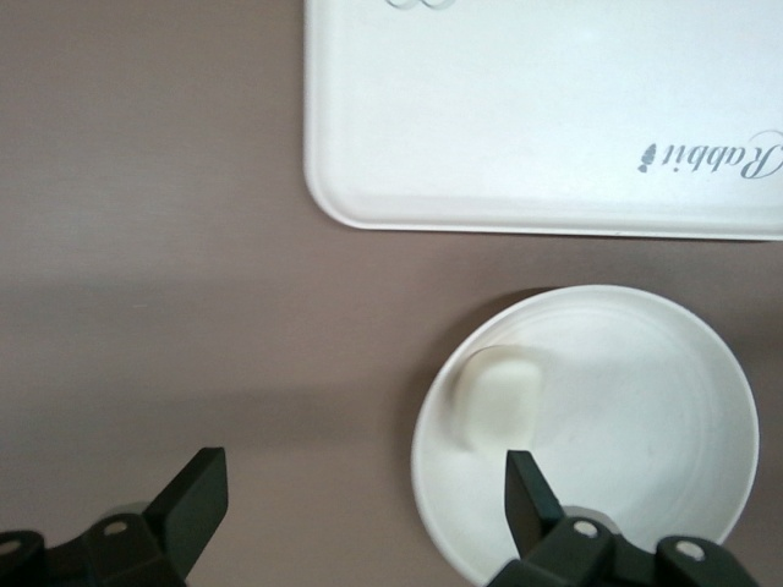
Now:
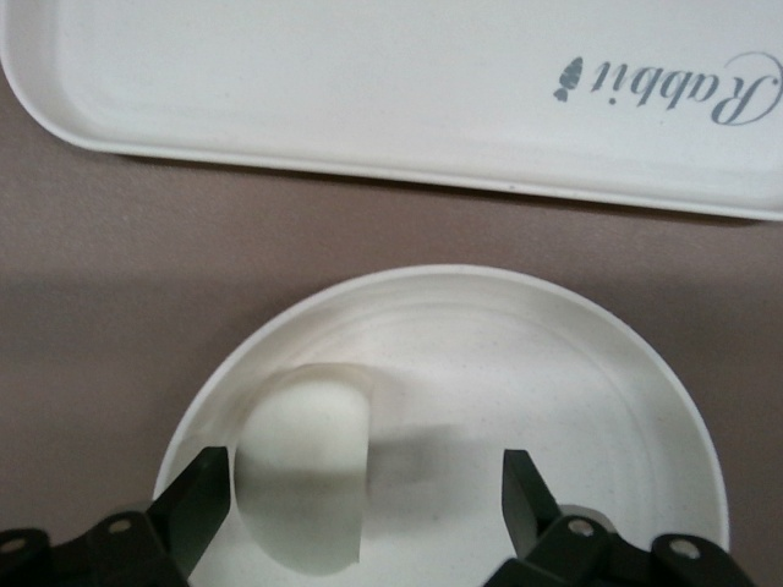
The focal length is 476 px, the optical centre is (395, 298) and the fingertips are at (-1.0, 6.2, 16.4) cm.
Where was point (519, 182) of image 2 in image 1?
[620, 229]
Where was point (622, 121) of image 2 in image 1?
[683, 182]
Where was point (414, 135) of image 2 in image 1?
[551, 202]
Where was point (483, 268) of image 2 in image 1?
[604, 285]
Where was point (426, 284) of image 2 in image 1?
[567, 296]
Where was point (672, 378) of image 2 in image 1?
[721, 343]
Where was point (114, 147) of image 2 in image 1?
[372, 225]
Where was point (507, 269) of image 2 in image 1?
[617, 285]
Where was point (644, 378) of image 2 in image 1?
[702, 344]
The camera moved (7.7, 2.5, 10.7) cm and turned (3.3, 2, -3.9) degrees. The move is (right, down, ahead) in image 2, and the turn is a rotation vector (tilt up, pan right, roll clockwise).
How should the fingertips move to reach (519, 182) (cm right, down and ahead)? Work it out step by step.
Same point in image 1: (620, 229)
Lens distortion: small
Corrected for the turn = (620, 229) rotated by (-3.3, -2, 3.9) degrees = (602, 272)
Disparity in y = 272 − 182 = 90 px
Pixels from centre = 272 − 298 = -26 px
Depth = (focal length × move down − pixels from centre × move ahead) / disparity = (476 × 2.5 − (-26) × 10.7) / 90 = (1190 − (-278.2)) / 90 = 1468.2 / 90 = 16.3 cm
Right of the camera = (x − centre x) × depth / focal length = (519 − 395) × 16.3 / 476 = 4.2 cm
Down from the camera = (y − centre y) × depth / focal length = (182 − 298) × 16.3 / 476 = -4.0 cm
From the fingertips = (right, down, depth) − fingertips = (4.2, -4.0, 16.3) − (-1.0, 6.2, 16.4) = (5.2, -10.2, -0.1) cm
Would the fingertips close on that exact spot? no
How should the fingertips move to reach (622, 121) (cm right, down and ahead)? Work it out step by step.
Same point in image 1: (683, 182)
Lens distortion: small
Corrected for the turn = (683, 182) rotated by (-3.3, -2, 3.9) degrees = (664, 231)
Disparity in y = 231 − 121 = 110 px
Pixels from centre = 231 − 298 = -67 px
Depth = (focal length × move down − pixels from centre × move ahead) / disparity = (476 × 2.5 − (-67) × 10.7) / 110 = (1190 − (-716.9)) / 110 = 1906.9 / 110 = 17.3 cm
Right of the camera ≈ 8.4 cm
Down from the camera ≈ -6.6 cm
From the fingertips = (right, down, depth) − fingertips = (8.4, -6.6, 17.3) − (-1.0, 6.2, 16.4) = (9.4, -12.8, 0.9) cm
Would the fingertips close on that exact spot? no
